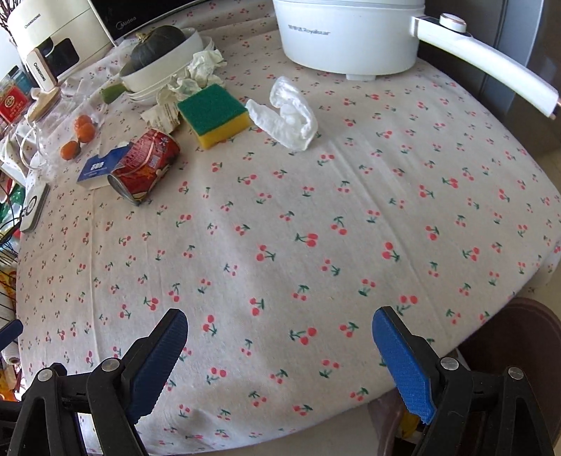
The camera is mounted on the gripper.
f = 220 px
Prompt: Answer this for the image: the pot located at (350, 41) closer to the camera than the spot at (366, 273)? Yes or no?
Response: No

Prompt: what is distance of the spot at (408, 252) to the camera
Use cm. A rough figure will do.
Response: 18

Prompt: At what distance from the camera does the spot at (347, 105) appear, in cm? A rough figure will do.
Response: 27

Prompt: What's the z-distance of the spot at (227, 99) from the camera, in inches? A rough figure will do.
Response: 10

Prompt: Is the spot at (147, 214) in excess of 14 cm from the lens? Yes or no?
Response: Yes

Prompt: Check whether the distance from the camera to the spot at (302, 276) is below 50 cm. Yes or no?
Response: Yes

